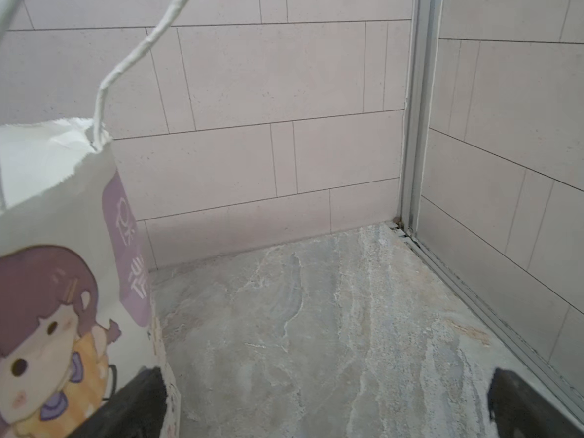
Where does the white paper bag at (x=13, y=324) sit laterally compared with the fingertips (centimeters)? The lateral move that lines the hand up with the white paper bag at (x=13, y=324) is 10.9 cm to the left.
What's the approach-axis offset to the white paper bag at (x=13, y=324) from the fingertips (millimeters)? The forward offset of the white paper bag at (x=13, y=324) from the gripper's fingertips along the gripper's pointing direction is 26 mm.
